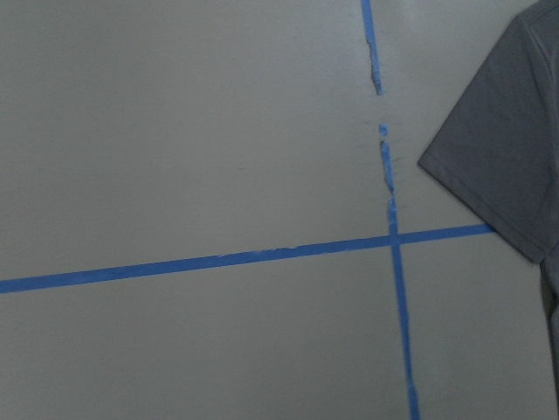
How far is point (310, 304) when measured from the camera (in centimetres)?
37.4

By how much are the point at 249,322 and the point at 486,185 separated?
0.281 m

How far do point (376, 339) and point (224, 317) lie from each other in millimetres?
145

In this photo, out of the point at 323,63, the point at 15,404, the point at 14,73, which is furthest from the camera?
the point at 323,63

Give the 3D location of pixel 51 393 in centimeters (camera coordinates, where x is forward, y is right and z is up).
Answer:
(32.0, -18.1, -14.3)

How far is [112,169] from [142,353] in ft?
0.513

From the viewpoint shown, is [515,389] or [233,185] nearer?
[233,185]

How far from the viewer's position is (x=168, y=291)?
1.138 ft

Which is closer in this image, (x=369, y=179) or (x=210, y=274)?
(x=210, y=274)

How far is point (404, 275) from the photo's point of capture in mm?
397

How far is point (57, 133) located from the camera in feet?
1.113

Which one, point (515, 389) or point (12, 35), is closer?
point (12, 35)

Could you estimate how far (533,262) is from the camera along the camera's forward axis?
431mm

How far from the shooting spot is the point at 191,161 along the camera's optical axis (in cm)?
36.2

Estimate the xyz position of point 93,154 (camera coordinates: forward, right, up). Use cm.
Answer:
(34.4, -15.8, 4.9)

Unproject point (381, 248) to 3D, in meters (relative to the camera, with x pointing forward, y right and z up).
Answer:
(0.395, 0.098, -0.035)

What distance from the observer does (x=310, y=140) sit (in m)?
0.389

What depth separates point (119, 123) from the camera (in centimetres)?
35.1

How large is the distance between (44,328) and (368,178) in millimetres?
311

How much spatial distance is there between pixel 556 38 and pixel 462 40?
128 mm

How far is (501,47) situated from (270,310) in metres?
0.381

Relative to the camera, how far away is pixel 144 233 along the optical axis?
347 millimetres

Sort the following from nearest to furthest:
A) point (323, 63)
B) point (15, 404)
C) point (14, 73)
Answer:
point (15, 404) → point (14, 73) → point (323, 63)
